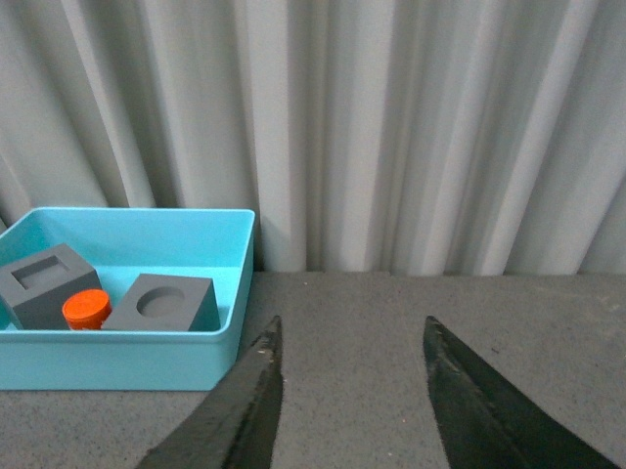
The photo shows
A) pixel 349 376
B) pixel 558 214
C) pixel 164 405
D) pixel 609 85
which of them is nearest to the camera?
pixel 164 405

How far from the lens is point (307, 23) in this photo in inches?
17.58

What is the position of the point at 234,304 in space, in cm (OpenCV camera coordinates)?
(-8.1, 6.6, 39.6)

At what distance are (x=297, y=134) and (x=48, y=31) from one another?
1.027 ft

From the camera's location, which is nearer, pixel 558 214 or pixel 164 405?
pixel 164 405

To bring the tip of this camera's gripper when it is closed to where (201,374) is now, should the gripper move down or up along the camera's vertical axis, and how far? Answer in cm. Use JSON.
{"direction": "down", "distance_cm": 11.8}

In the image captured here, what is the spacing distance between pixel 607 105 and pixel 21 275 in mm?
763

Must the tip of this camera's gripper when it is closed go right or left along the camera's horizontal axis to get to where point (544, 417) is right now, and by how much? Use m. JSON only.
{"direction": "right", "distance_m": 0.032}

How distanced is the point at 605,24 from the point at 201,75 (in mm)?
484

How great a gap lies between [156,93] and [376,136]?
0.285 m

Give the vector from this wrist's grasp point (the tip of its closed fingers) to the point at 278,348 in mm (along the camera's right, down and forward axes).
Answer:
(-16, 2, -14)

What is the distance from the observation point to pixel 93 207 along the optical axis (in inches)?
22.15

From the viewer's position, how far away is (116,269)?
60.0 centimetres

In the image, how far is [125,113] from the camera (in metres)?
0.496

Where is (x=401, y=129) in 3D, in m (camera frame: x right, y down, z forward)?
(0.119, -0.149, 0.527)

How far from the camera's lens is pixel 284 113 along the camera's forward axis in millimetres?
474

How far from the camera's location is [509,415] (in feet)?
0.216

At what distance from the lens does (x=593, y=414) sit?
1.334ft

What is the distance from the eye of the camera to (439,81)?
1.594 feet

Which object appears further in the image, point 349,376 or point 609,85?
point 609,85

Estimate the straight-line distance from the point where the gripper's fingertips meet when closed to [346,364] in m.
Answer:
0.380

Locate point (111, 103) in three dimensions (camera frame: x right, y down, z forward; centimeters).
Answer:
(-24.7, -16.7, 47.4)

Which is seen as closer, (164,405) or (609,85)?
(164,405)

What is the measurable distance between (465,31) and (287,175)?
0.885 ft

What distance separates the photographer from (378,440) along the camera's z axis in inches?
14.96

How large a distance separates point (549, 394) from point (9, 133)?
27.95 inches

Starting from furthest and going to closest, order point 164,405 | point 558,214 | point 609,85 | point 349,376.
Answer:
point 558,214
point 609,85
point 349,376
point 164,405
